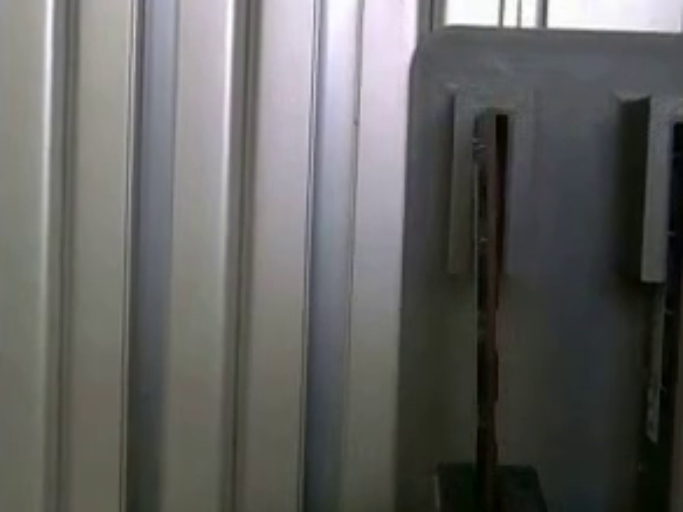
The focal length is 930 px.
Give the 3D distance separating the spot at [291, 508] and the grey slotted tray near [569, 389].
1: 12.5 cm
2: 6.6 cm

2

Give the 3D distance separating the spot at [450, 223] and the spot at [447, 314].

2.0 cm

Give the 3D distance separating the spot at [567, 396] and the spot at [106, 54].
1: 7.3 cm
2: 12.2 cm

2

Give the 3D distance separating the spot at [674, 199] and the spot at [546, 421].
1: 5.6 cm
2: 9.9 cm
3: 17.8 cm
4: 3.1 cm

1

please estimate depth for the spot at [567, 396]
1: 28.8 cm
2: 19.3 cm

2

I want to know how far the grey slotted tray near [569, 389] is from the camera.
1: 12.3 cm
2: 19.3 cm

2

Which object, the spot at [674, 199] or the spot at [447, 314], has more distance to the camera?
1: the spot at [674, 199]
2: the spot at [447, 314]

2

